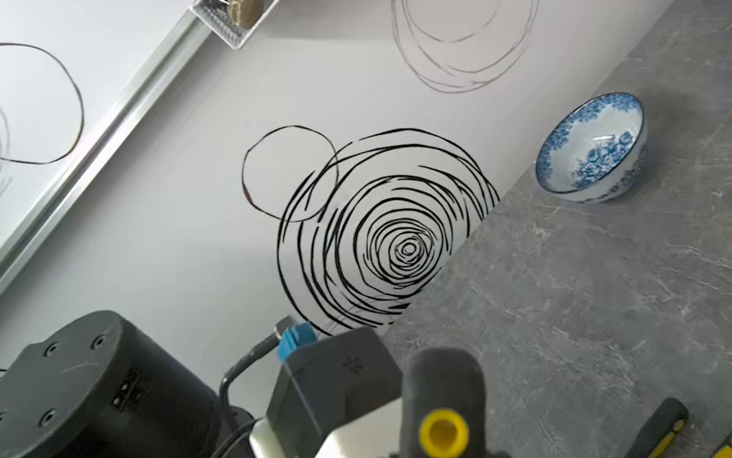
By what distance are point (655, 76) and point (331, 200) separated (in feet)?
1.373

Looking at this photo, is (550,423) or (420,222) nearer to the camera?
(550,423)

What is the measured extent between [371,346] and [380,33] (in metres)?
0.509

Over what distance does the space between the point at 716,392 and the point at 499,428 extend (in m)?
0.179

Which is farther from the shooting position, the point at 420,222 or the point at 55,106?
the point at 420,222

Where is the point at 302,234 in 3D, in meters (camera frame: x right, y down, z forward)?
(-0.078, 0.005, 0.664)

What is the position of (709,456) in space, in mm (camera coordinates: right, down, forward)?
(211, 130, 273)

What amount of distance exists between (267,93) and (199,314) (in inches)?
11.38

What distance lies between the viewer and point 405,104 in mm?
619

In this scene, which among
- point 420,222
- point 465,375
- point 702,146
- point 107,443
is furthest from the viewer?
point 420,222

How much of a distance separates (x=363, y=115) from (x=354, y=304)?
0.254m

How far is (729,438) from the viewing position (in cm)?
25.7

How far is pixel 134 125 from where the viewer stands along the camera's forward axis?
1.843 feet

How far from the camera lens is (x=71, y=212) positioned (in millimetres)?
613

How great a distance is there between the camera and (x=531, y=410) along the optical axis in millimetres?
398

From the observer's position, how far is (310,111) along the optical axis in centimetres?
60.6

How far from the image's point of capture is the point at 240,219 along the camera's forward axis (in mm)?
644

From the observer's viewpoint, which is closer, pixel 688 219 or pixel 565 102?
pixel 688 219

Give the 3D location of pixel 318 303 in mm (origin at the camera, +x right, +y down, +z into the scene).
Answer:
(-61, 96, 705)

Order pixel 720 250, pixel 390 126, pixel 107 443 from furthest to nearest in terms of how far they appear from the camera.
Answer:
1. pixel 390 126
2. pixel 720 250
3. pixel 107 443

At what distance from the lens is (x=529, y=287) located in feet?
1.569

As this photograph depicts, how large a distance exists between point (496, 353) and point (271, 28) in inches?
16.30

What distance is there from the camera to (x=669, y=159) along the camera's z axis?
0.419m
